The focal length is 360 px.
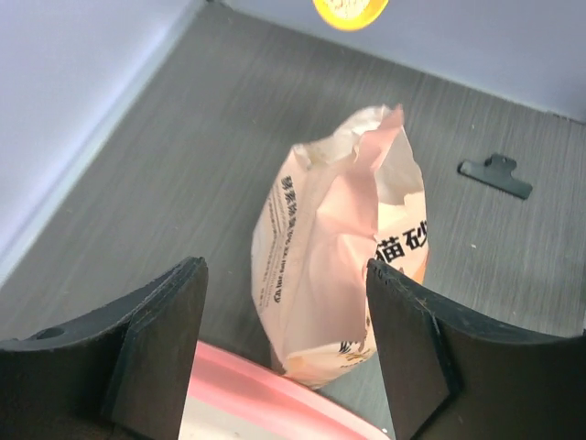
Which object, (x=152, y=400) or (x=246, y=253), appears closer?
(x=152, y=400)

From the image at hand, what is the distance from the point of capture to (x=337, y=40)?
0.609m

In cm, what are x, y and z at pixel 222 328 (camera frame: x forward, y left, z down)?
(44.6, 8.9, 13.2)

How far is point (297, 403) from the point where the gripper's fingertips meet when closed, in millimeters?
228

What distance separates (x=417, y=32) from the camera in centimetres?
56.3

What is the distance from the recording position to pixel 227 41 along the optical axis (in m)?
0.609

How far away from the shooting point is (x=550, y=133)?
54.3 cm

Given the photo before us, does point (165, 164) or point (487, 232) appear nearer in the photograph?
point (487, 232)

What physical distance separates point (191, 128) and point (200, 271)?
454 millimetres

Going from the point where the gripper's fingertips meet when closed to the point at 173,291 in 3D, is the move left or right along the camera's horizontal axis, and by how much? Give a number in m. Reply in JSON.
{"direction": "left", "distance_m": 0.033}

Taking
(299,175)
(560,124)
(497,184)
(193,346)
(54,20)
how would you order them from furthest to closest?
(560,124), (497,184), (54,20), (299,175), (193,346)

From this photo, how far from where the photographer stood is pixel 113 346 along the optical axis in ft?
0.234

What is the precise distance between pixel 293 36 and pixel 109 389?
2.127ft

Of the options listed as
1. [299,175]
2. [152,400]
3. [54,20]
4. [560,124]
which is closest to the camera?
[152,400]

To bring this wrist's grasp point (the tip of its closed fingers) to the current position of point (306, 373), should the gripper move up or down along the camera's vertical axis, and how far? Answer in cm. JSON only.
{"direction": "down", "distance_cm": 11.6}

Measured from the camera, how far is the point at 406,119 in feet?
1.812

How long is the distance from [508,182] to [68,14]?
629mm

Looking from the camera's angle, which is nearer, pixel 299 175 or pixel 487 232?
pixel 299 175

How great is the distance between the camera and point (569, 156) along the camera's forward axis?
529 mm

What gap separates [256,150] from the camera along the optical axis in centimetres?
53.4

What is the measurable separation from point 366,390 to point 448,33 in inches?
20.93

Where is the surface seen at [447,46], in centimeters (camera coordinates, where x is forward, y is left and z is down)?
(56.5, -24.4, -27.9)

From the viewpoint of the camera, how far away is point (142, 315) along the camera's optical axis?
8.7 centimetres

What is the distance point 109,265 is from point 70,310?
0.232 feet

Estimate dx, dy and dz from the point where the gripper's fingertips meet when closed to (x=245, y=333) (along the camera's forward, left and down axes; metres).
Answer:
(0.295, 0.056, 0.119)

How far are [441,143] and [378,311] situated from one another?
47.6 cm

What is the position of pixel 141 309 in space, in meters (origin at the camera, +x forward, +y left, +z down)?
(0.090, 0.038, 0.022)
